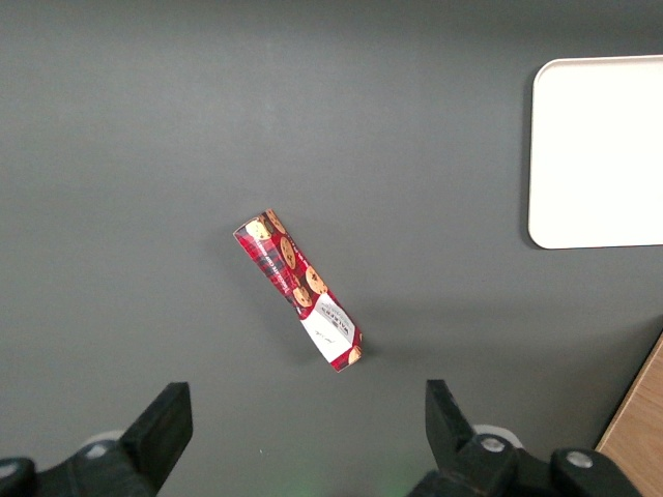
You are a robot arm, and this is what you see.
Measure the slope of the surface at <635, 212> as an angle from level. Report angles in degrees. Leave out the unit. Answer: 0
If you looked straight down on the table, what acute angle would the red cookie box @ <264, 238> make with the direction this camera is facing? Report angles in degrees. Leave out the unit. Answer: 37
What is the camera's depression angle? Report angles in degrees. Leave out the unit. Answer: 81
